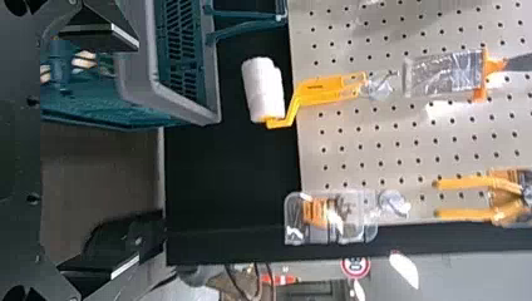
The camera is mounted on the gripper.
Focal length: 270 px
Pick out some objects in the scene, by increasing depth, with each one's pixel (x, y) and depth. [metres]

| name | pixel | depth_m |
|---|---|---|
| teal plastic basket | [79, 87] | 0.225 |
| yellow-handled pliers | [511, 191] | 0.341 |
| clear plastic package | [437, 74] | 0.343 |
| clear plastic package | [319, 217] | 0.347 |
| white paint roller | [262, 80] | 0.353 |
| clear plastic package | [392, 203] | 0.401 |
| clear plastic package | [379, 88] | 0.437 |

